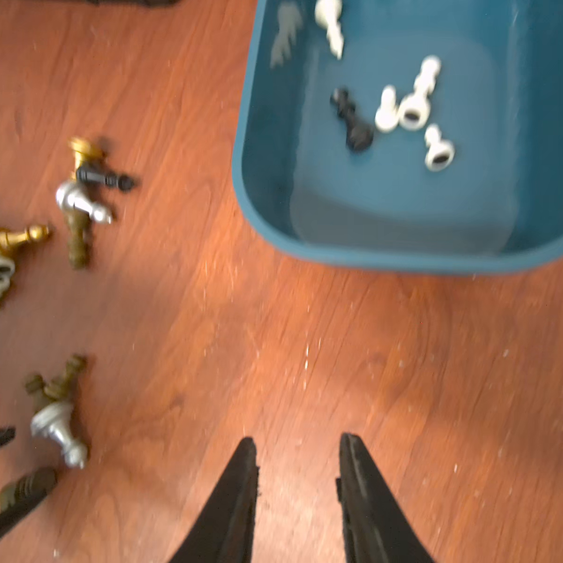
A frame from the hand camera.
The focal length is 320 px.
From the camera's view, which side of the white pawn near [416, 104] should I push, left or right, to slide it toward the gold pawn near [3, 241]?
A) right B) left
A) right
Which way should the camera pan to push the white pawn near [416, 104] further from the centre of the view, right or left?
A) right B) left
B) left
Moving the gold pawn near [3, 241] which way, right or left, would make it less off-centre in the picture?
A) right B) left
A) right
